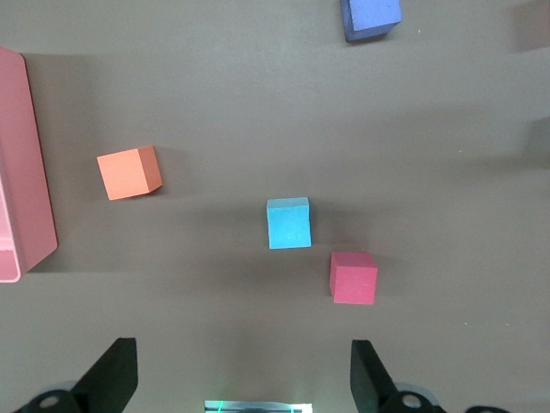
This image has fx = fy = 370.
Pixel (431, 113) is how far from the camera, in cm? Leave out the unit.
52.5
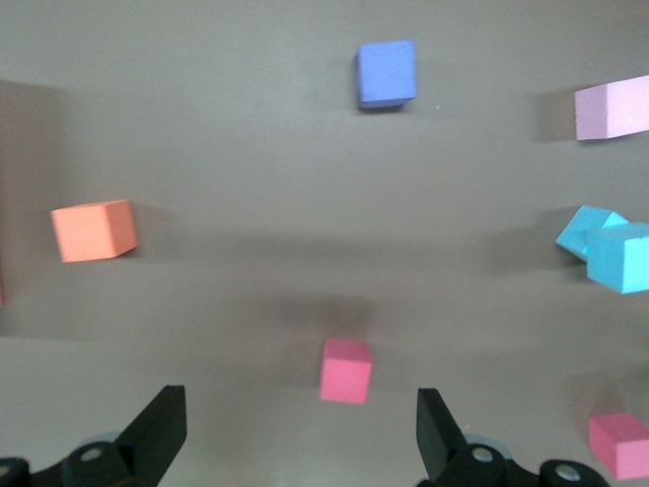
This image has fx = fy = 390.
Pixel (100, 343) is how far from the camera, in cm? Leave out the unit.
54.9
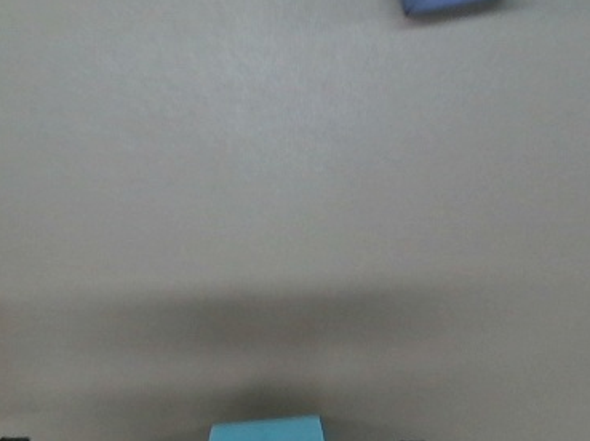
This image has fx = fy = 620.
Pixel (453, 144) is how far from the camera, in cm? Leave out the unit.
34.4
